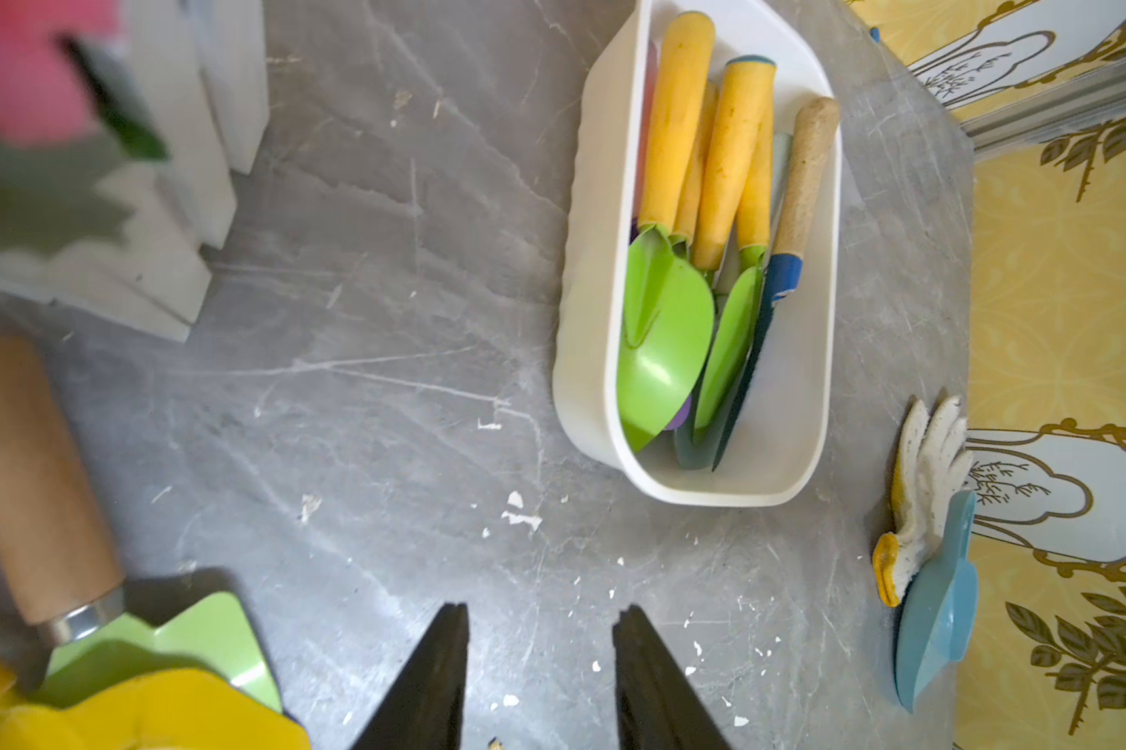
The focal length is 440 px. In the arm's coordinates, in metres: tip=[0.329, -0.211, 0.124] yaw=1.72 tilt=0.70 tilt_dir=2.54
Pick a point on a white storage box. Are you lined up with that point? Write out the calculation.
White storage box: at (589, 285)
Spot straight below the gripper: (399, 506)
Error right in the picture ≈ 0.074 m
Error up in the picture ≈ 0.094 m
Picture right, in the arm's axes = (cos(yaw), sin(yaw)) = (cos(1.72), sin(1.72)) = (-0.149, 0.989)
Picture up, in the arm's axes = (-sin(yaw), cos(yaw)) = (-0.989, -0.149)
Move = error right × picture right + error up × picture up = 0.074 × (-0.149, 0.989) + 0.094 × (-0.989, -0.149) = (-0.104, 0.059) m
Target = tip + move = (0.329, -0.211) + (-0.104, 0.059) = (0.225, -0.152) m
Distance to move = √((-0.104)² + 0.059²) = 0.120 m
Lined up (within 0.02 m)? 0.120 ≥ 0.02, so no
